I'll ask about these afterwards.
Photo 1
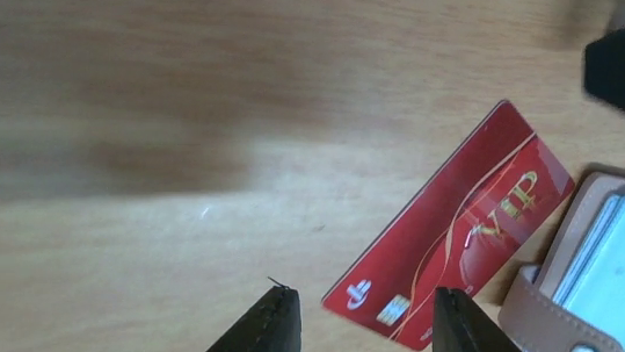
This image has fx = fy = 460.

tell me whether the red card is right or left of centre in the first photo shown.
right
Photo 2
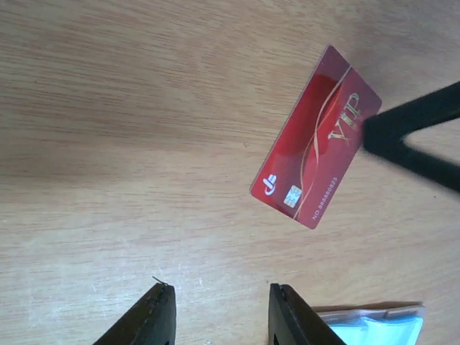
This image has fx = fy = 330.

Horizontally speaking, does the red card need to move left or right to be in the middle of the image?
left
